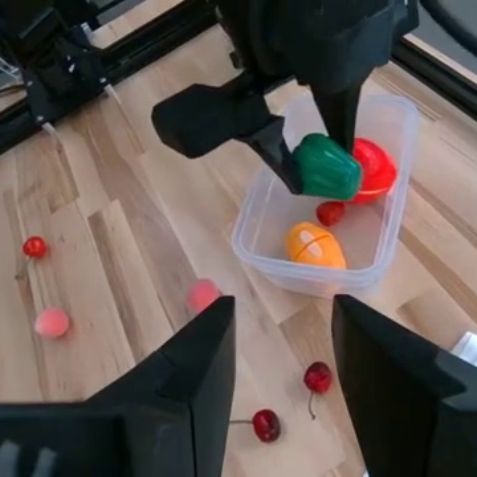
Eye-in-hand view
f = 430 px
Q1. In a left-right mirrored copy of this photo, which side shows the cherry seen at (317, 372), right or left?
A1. left

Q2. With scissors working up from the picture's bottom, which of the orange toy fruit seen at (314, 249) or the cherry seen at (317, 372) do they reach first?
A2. the cherry

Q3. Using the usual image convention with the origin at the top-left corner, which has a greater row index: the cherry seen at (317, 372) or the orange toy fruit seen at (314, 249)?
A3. the cherry

